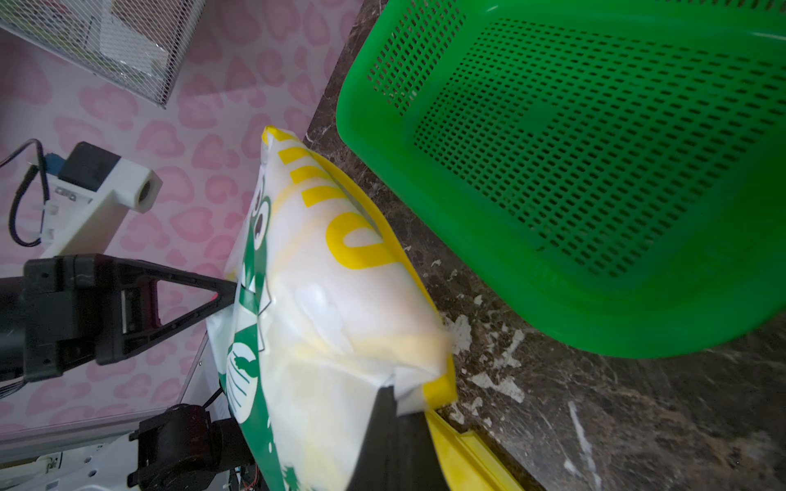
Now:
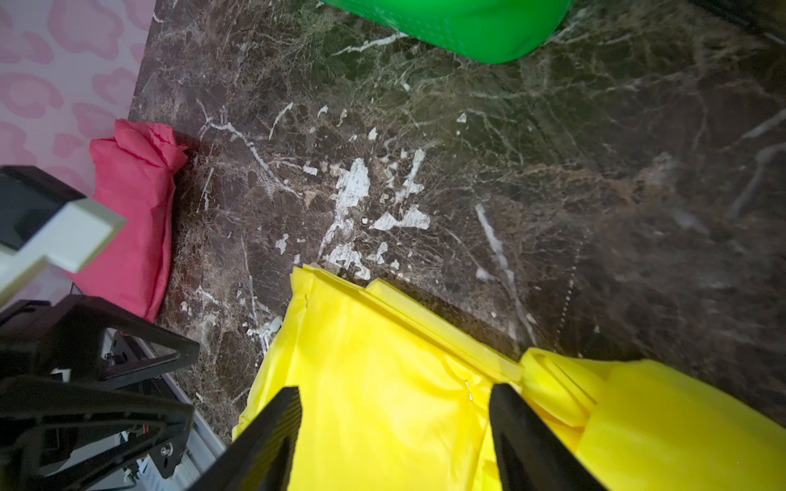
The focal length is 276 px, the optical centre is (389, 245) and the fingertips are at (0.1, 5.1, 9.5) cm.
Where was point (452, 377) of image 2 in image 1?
out of view
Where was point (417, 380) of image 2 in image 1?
out of view
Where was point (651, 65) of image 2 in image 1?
[752, 347]
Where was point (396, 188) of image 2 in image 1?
[495, 355]
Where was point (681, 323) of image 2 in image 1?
out of view
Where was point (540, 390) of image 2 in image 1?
out of view
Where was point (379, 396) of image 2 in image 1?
out of view
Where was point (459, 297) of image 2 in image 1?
[545, 478]
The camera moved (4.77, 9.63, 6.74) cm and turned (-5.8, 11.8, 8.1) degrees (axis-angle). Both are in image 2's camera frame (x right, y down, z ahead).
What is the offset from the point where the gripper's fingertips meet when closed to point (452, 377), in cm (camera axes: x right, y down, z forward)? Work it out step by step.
Same point in image 1: out of view, so can't triangulate
Depth ≈ 16.5 cm
Right of the camera ≈ 3.8 cm
Down from the camera ≈ 7.3 cm
Offset = (right, down, depth) - fingertips = (3.8, 7.3, 16.5) - (0.1, 5.1, 9.5) = (3.7, 2.2, 7.0) cm
Between the fingers? no
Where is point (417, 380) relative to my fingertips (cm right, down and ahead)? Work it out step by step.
Same point in image 1: out of view, so can't triangulate
Depth ≈ 17.4 cm
Right of the camera ≈ 1.8 cm
Down from the camera ≈ 7.9 cm
Offset = (right, down, depth) - fingertips = (1.8, 7.9, 17.4) - (0.1, 5.1, 9.5) = (1.7, 2.8, 7.9) cm
Between the fingers? no
